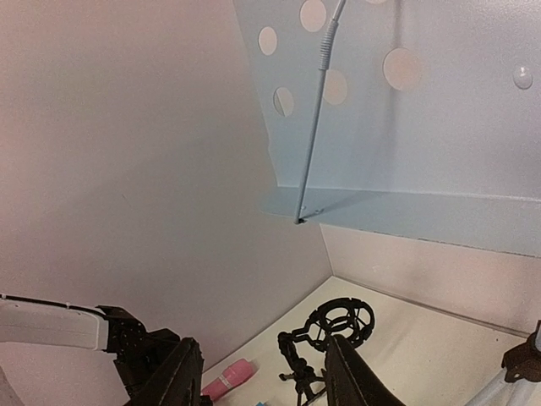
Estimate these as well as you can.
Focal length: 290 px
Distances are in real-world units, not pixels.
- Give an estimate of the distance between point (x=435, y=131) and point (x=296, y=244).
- 24.8in
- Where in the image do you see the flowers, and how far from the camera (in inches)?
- I don't see the flowers anywhere in the frame.
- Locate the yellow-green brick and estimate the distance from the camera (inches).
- I can't tell, because I don't see any yellow-green brick.
